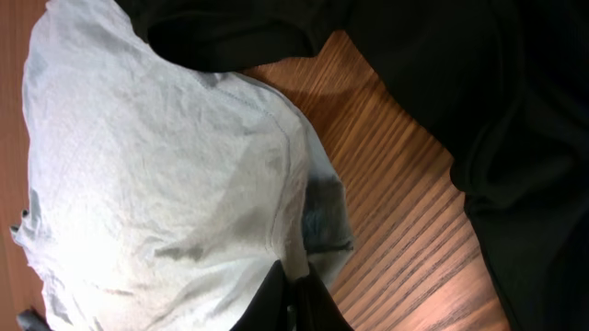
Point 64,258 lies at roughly 0.473 meters from the camera.
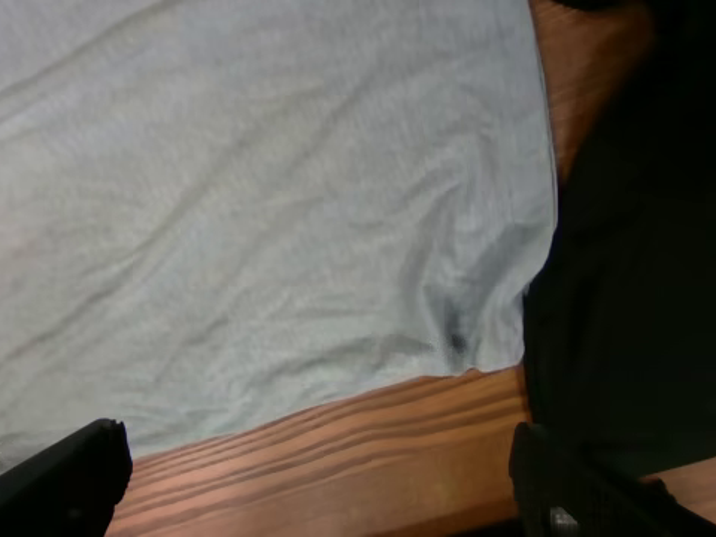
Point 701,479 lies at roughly 0.343 meters from the camera.
